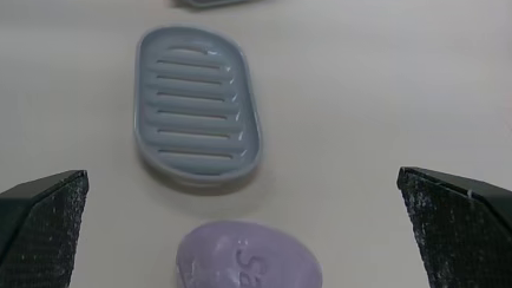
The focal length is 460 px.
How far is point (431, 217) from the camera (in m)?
0.091
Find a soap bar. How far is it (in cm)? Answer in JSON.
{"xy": [249, 279], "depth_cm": 14.7}
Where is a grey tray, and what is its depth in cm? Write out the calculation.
Position in the image: (196, 117)
Opposite edges: (135, 105), (255, 105)
Size in pixels = 255 − 135 = 120 px
Physical size ≈ 6.1 cm
Distance = focal length × physical size ÷ size in pixels = 460 × 6.1 ÷ 120 = 23.4 cm
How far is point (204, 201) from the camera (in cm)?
20.0
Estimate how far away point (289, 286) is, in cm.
14.9
